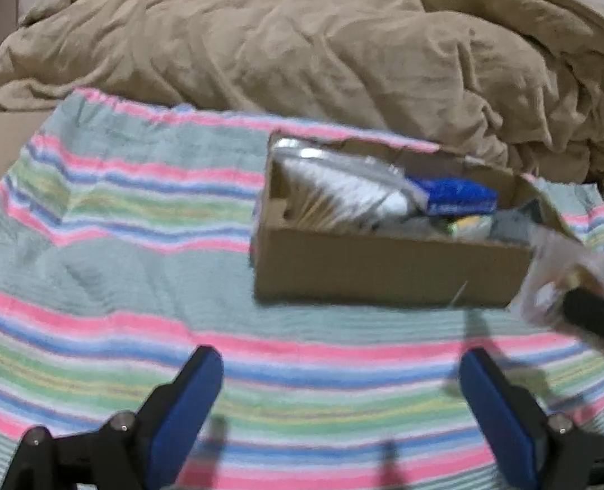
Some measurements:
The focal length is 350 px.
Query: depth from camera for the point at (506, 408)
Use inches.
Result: Around 2.8 in.
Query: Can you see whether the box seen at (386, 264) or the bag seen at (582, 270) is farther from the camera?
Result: The box.
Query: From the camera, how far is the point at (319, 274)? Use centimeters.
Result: Around 20.7 cm.
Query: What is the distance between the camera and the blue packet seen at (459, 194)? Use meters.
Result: Around 0.247 m.
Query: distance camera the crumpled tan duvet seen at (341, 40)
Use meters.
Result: Around 0.382 m.
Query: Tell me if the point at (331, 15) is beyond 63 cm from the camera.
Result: No.
